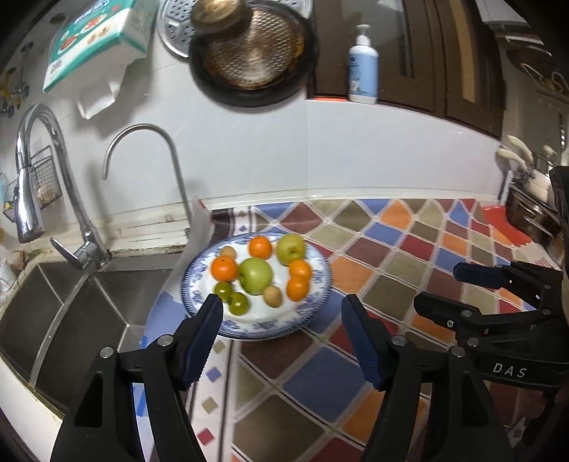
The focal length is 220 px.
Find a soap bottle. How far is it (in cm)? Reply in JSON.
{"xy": [364, 90], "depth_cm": 33.8}
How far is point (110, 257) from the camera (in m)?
0.401
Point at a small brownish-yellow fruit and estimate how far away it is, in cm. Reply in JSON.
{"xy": [271, 294], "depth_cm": 26.4}
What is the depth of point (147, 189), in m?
0.408
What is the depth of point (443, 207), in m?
0.440
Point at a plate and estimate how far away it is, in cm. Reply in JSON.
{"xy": [263, 321], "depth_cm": 24.9}
